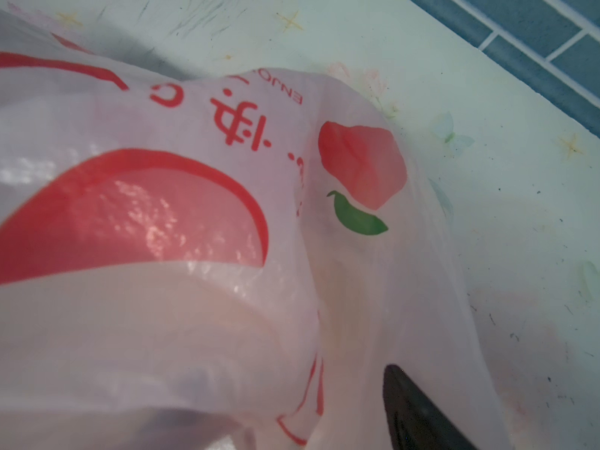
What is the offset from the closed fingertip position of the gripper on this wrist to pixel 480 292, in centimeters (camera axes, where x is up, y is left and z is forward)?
(-0.6, -17.3, 15.0)

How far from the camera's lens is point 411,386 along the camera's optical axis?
81 mm

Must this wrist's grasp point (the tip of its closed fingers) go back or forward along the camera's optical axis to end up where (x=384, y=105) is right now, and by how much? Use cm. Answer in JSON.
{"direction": "forward", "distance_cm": 17.8}

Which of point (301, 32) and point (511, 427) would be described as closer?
point (511, 427)

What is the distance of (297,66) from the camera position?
260 mm

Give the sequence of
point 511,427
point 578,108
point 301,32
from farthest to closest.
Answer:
point 578,108 → point 301,32 → point 511,427

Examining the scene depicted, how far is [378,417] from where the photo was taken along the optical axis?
19.1 centimetres

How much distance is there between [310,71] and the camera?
0.262 meters

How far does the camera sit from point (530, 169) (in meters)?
0.291

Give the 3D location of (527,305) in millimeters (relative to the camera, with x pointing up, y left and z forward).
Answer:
(-72, -218, 251)

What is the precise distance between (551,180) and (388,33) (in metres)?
0.236

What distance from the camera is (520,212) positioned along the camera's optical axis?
27.4cm

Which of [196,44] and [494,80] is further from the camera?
[494,80]

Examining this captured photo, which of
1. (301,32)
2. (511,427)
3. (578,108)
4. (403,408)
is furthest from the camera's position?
(578,108)

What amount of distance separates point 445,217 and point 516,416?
170 mm

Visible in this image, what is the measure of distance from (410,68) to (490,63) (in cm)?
11.4

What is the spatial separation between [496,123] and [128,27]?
0.390 m

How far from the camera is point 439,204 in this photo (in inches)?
9.99

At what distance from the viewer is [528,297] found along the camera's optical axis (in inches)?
9.98

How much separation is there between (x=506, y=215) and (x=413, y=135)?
0.402 feet

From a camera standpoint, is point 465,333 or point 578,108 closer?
point 465,333

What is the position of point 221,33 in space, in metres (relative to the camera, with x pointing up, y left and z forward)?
(0.176, 0.079, 0.250)

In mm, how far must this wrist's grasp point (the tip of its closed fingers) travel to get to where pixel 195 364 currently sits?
37

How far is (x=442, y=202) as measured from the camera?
10.06 inches

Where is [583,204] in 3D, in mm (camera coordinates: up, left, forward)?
(21, -312, 294)

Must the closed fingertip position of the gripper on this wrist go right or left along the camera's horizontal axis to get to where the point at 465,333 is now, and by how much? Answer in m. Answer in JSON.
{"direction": "right", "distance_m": 0.150}
